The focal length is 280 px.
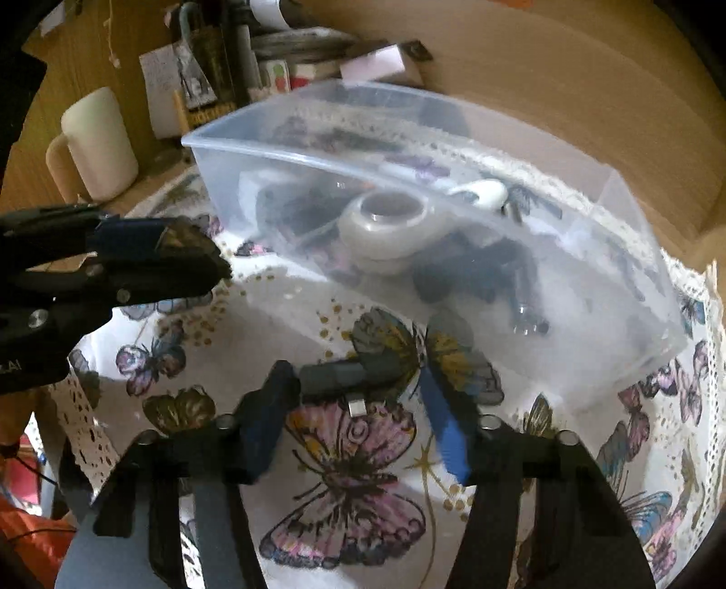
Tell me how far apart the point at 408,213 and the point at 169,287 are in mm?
87

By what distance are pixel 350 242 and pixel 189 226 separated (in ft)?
0.238

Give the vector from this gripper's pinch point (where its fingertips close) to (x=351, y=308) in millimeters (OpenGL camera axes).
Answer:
(-3, 32, -10)

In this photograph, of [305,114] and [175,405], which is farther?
[305,114]

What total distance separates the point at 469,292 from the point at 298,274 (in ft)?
0.300

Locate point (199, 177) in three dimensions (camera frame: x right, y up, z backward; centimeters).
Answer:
(-15.6, 12.3, -22.9)

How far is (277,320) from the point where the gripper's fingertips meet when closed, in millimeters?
49

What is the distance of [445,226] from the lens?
84 millimetres

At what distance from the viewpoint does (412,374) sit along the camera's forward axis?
121mm

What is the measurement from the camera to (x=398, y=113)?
0.204 m

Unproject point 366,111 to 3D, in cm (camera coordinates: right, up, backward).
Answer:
(1.0, 17.7, -21.8)

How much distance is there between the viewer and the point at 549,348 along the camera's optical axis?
93 millimetres

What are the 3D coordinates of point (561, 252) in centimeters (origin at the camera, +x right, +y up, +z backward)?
(5.9, 1.4, -6.4)

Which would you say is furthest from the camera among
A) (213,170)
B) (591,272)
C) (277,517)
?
(213,170)

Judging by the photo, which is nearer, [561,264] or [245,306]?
[561,264]

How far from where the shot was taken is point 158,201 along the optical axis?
20.9 centimetres

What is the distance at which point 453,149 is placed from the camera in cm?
24.2

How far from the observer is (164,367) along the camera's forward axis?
4.69 inches

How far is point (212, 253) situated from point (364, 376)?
0.264ft

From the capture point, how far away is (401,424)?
109mm

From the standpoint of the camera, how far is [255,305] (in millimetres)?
142

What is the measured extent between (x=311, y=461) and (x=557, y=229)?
0.807 ft

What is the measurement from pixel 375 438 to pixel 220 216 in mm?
162

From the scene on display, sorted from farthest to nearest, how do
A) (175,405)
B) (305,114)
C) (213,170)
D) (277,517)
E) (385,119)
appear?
(385,119) → (305,114) → (213,170) → (175,405) → (277,517)

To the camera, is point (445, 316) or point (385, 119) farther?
point (385, 119)

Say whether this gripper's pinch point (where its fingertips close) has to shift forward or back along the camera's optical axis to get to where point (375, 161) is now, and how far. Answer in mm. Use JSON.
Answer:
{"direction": "forward", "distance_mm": 104}

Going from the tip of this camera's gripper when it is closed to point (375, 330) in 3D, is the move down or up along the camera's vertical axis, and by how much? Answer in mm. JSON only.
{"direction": "up", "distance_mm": 22}
